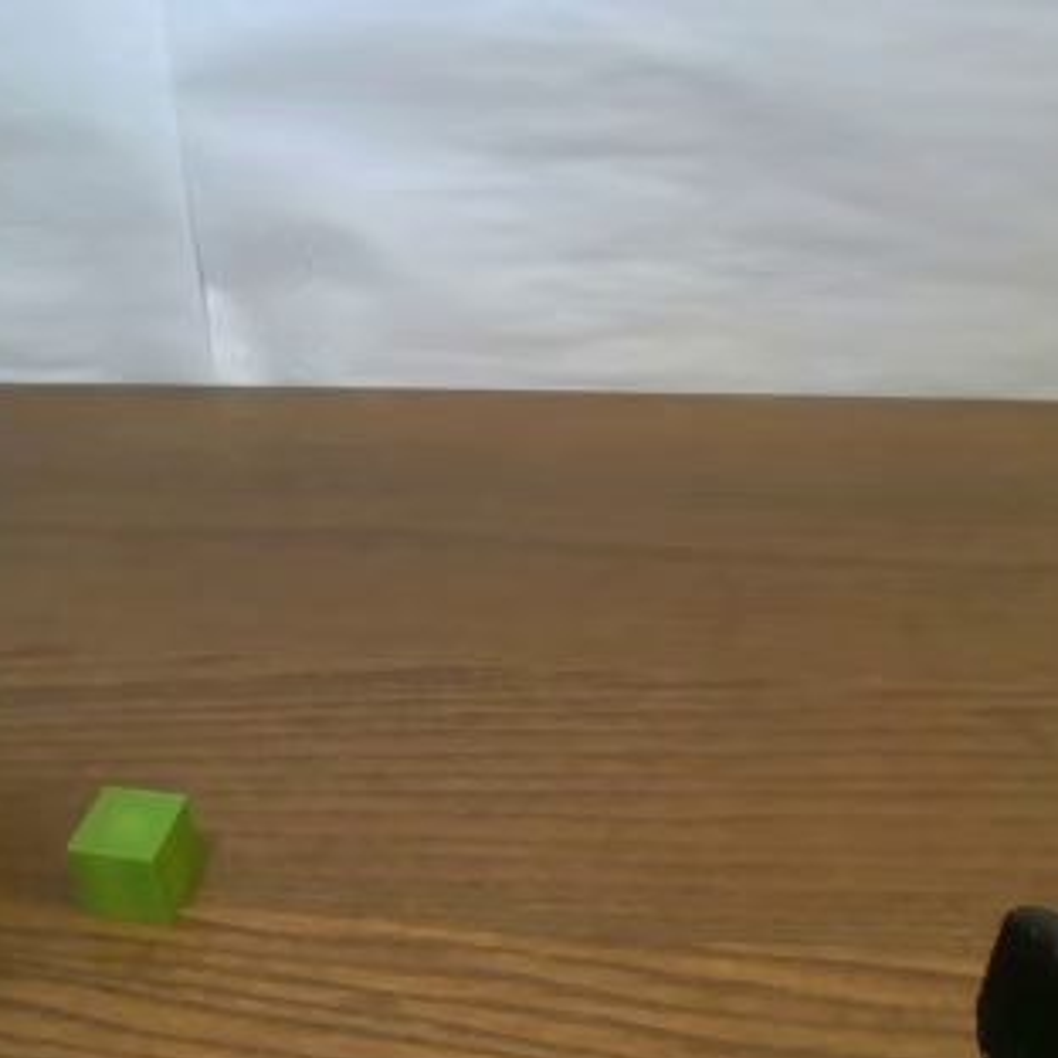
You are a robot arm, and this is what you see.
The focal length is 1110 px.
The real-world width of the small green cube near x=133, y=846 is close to 4 centimeters.
